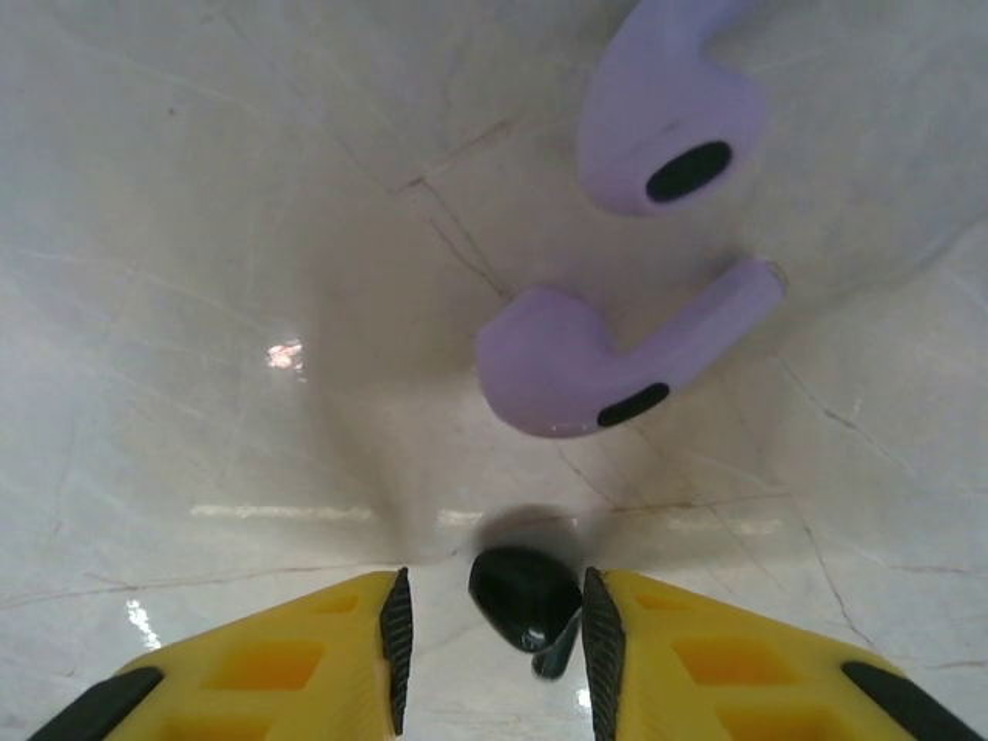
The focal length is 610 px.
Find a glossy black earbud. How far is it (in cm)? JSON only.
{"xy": [524, 590], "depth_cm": 9.0}
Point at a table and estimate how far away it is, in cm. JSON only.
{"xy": [233, 232], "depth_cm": 6.7}
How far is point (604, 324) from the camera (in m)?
0.068
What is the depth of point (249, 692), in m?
0.058
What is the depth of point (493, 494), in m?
0.088
